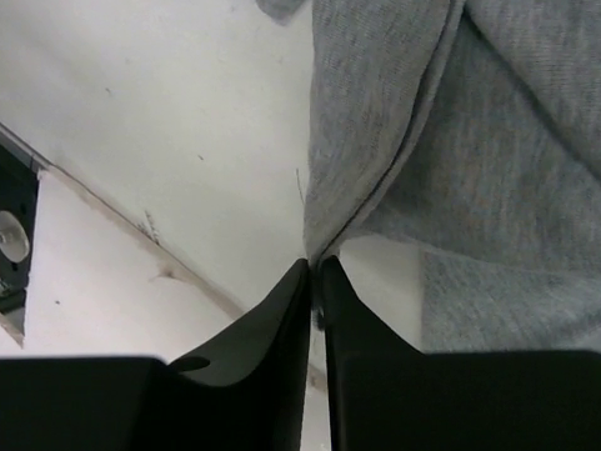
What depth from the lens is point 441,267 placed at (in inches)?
6.33

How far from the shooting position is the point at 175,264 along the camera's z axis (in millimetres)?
227

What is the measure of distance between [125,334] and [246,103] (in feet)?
0.463

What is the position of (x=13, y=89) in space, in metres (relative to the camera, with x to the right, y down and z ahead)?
(-0.150, -0.071, 0.262)

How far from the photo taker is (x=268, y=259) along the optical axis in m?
0.200

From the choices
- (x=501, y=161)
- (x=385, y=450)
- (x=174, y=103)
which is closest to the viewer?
(x=385, y=450)

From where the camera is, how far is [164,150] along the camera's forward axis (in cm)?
21.5

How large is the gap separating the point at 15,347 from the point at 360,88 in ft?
0.959

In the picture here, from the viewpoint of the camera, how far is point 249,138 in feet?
0.621

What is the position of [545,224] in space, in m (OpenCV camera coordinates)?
(0.071, 0.000, 0.137)

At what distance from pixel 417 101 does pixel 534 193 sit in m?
0.043

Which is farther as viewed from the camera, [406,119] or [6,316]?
[6,316]

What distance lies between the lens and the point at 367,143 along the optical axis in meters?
0.144

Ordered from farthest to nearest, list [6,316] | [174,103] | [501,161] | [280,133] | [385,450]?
1. [6,316]
2. [174,103]
3. [280,133]
4. [501,161]
5. [385,450]

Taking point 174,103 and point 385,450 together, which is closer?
point 385,450

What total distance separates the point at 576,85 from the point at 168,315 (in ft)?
0.633

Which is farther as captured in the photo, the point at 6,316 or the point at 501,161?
the point at 6,316

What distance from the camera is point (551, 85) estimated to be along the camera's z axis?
0.406 feet

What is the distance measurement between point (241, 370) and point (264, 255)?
130 mm

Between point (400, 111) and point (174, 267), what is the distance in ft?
0.436

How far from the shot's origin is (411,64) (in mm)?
137

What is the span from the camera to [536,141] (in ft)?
0.442

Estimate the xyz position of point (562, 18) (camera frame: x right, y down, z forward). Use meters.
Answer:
(0.067, -0.053, 0.119)
